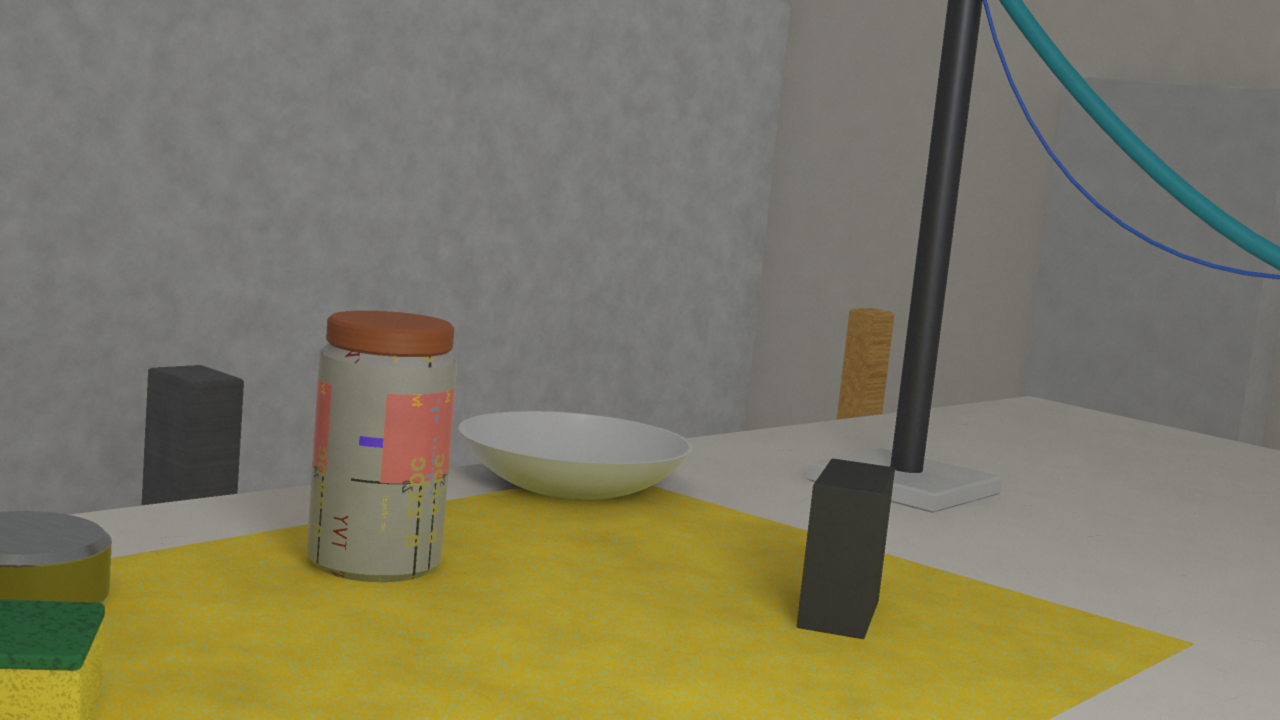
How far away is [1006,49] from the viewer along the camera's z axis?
3861mm

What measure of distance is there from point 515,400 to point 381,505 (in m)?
3.090

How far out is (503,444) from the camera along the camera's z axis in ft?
3.853

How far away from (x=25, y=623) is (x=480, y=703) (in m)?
0.197

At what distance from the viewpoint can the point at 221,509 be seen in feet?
3.272

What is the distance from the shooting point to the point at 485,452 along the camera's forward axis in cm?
108.2

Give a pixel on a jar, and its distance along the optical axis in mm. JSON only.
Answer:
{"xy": [381, 445], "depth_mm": 861}

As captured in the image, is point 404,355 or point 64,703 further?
point 404,355

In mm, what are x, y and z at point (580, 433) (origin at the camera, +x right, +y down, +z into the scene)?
(-45, 55, 1208)

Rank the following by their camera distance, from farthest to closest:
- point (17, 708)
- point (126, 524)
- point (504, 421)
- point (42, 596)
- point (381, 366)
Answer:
point (504, 421) → point (126, 524) → point (381, 366) → point (42, 596) → point (17, 708)

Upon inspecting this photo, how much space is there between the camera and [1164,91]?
340.6 centimetres

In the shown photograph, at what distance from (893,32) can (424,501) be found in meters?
3.443

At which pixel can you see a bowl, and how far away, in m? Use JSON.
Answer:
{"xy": [574, 446], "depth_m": 1.201}

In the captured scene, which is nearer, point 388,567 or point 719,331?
point 388,567

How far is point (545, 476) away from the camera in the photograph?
3.499 feet

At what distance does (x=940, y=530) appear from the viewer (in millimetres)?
1122

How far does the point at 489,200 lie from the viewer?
3786 mm

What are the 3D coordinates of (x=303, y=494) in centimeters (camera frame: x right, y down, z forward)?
(-22.1, 8.8, 105.2)
